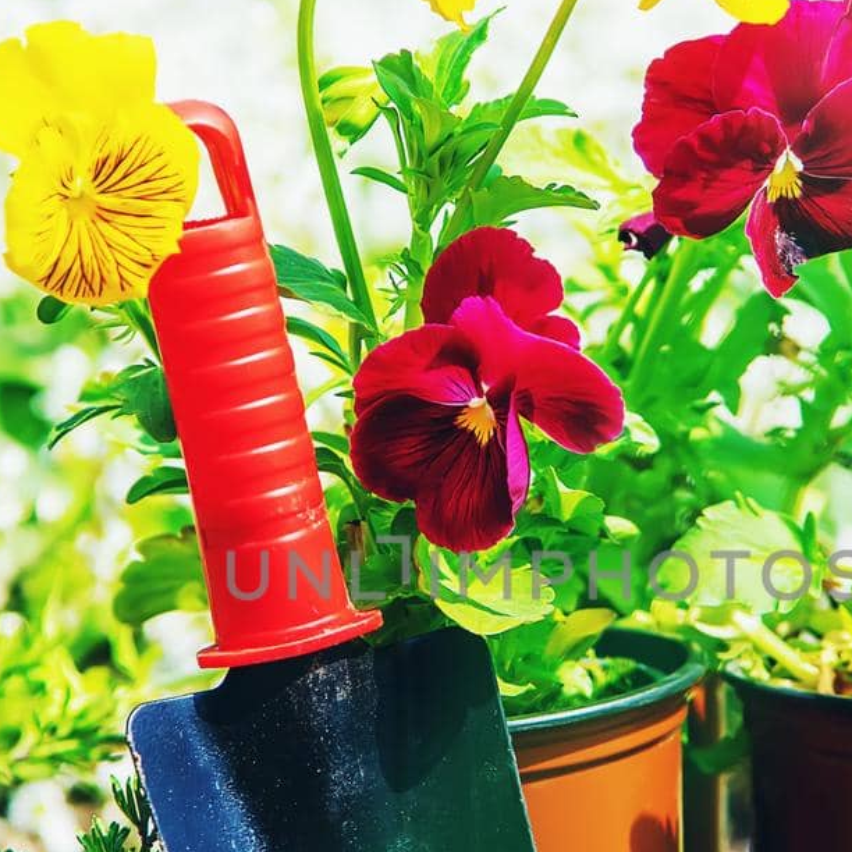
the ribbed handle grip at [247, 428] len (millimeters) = 116
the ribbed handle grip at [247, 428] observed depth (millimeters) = 460
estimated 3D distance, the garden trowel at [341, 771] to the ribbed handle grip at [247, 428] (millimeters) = 83
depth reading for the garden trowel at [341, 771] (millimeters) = 494
